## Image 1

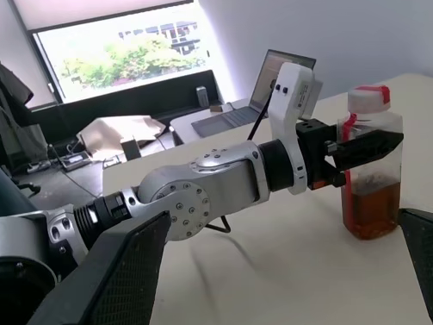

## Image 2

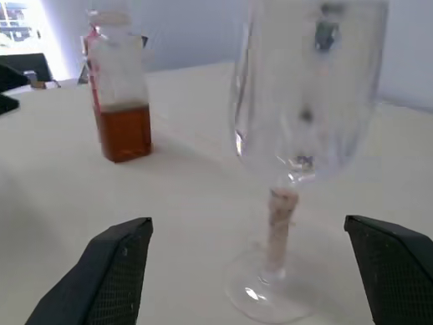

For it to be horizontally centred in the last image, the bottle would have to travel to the right.
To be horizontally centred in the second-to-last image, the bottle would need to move left.
